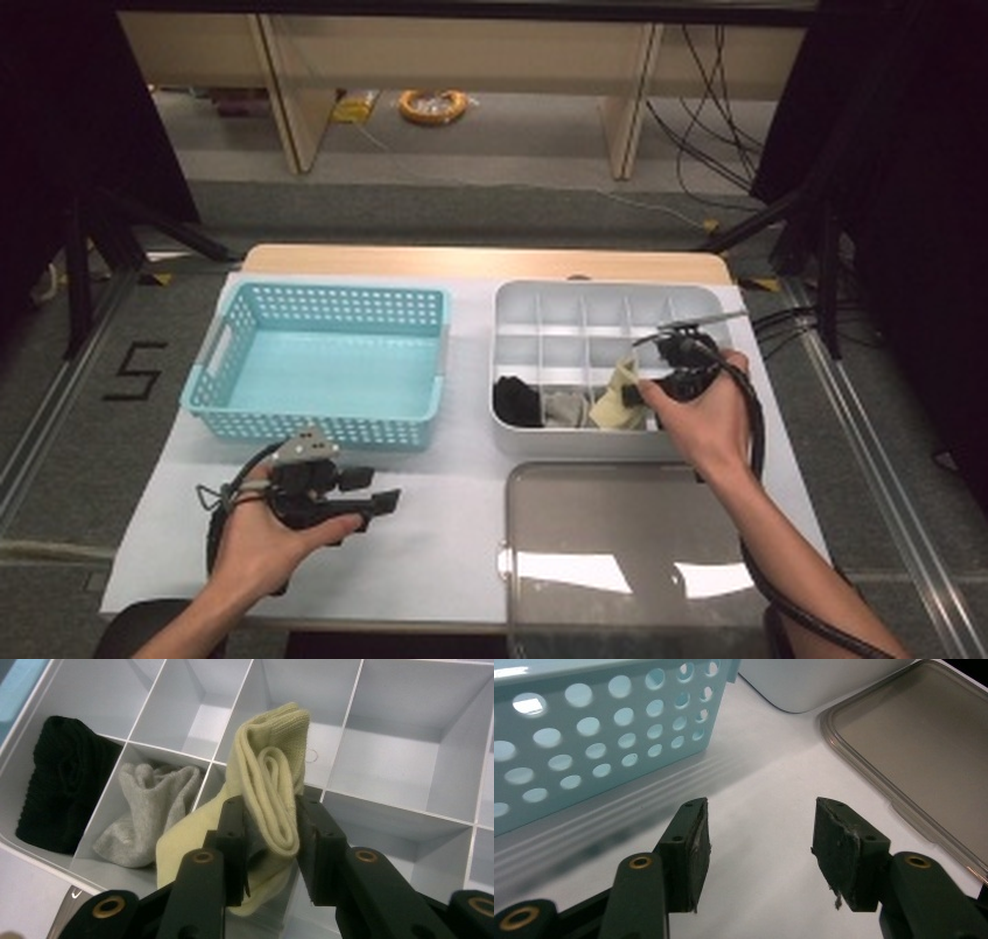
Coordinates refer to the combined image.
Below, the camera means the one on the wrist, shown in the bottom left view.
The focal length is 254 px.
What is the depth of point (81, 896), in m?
0.196
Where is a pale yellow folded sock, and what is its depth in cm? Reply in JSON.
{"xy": [274, 792], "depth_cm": 9.1}
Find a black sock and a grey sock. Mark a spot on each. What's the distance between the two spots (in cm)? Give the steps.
Black sock: pixel (59, 788), depth ≈ 15.6 cm
Grey sock: pixel (144, 814), depth ≈ 13.1 cm
Offset in the image plane ≈ 6.5 cm
Depth offset = 15.6 - 13.1 = 2.5 cm
Total distance = √(offset in the image plane² + depth offset²) = √(6.5² + 2.5²) = 7.0 cm
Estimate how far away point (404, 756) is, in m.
0.167
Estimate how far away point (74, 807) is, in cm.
15.4
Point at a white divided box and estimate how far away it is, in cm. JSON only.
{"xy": [409, 747], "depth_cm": 16.8}
